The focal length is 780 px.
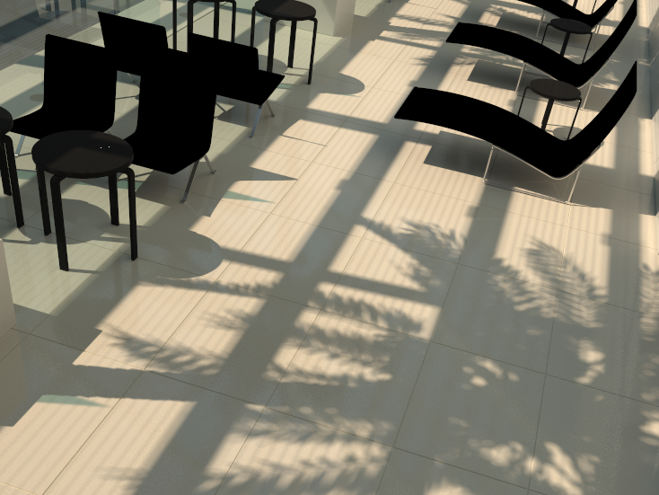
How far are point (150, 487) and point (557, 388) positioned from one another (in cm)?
278

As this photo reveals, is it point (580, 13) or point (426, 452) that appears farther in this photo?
point (580, 13)

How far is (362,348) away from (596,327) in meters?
1.89

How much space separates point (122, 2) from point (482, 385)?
601 cm

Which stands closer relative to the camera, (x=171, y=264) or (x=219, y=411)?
(x=219, y=411)

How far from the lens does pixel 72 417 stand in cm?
445

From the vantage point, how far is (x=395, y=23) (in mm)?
11916

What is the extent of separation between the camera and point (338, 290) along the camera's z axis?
5.91 metres

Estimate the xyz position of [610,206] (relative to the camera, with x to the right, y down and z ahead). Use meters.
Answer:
(2.71, -0.38, 7.72)

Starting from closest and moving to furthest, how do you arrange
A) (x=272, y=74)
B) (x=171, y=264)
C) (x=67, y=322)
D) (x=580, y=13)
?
1. (x=67, y=322)
2. (x=171, y=264)
3. (x=272, y=74)
4. (x=580, y=13)

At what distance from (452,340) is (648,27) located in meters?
9.93

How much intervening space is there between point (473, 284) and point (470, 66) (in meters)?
5.24

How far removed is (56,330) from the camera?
16.8 ft

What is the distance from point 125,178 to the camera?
699cm

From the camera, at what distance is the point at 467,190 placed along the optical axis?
7632 millimetres

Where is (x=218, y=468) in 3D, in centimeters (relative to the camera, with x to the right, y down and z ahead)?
(-62, 123, 425)

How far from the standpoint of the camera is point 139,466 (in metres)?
4.19

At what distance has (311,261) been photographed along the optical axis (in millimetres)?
6208

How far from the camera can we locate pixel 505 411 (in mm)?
4974

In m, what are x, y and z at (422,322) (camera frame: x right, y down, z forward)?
(0.68, 0.55, 5.70)

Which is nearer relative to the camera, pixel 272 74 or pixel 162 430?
pixel 162 430

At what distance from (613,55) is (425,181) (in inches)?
227

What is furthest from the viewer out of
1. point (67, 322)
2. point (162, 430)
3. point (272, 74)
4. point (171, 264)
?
point (272, 74)
